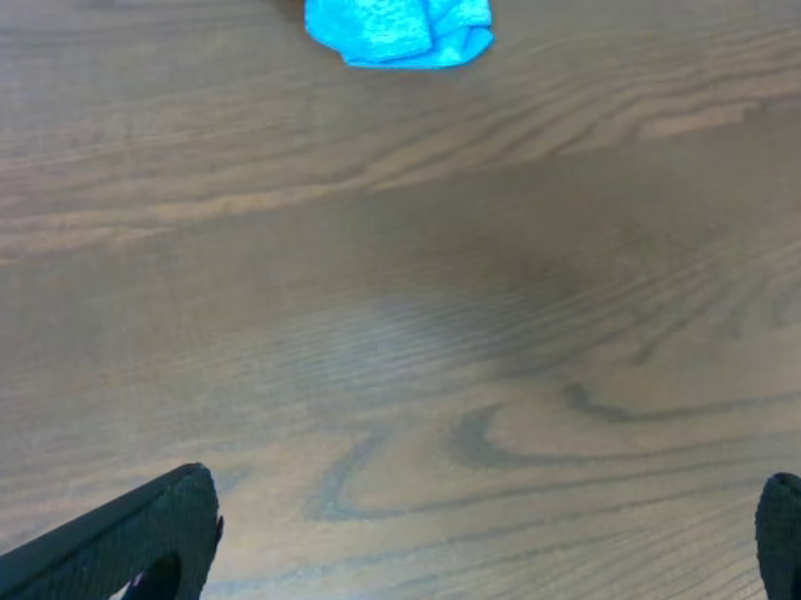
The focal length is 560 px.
> Q: how far are the fingertips from the blue cloth @ (390, 33)?
Approx. 43.8 cm.
